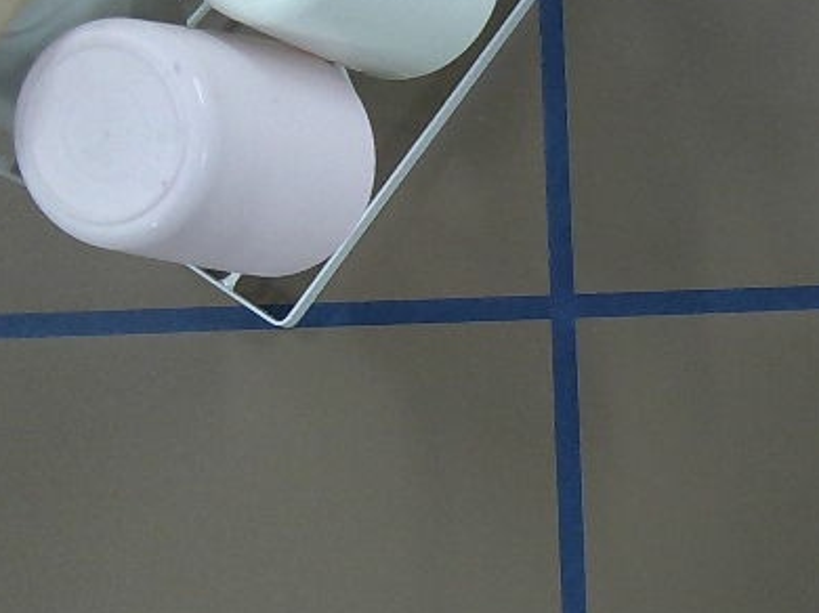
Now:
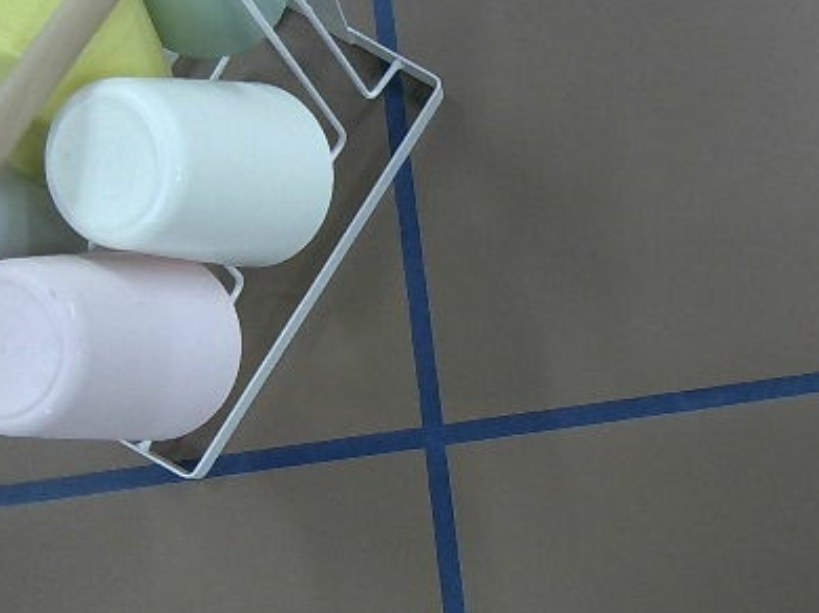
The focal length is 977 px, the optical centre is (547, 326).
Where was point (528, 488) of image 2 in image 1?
[666, 377]
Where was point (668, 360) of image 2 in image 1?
out of view
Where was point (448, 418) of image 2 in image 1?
[580, 288]
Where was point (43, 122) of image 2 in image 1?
out of view
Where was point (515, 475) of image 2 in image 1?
[653, 361]
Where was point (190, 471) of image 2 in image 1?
[279, 318]
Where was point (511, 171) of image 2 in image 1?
[680, 2]
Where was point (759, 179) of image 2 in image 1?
out of view
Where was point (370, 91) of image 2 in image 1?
out of view
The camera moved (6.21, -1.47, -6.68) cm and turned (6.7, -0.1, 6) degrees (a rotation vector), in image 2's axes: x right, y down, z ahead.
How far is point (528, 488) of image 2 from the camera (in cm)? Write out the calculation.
Same point in image 1: (666, 377)
Lens distortion: small
Corrected for the turn = (666, 377) rotated by (-6.7, 0.1, -6) degrees = (680, 480)
Parallax in x = 680 - 528 = 152 px
Pixels from centre = 680 - 547 = 133 px
Depth = (focal length × move right - pixels from centre × move ahead) / parallax = (977 × 6.21 - 133 × (-6.68)) / 152 = (6067.17 - (-888.44)) / 152 = 6955.61 / 152 = 45.8 cm
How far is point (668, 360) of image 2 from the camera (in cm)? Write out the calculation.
Same point in image 1: out of view, so can't triangulate
Estimated depth ≈ 47.0 cm
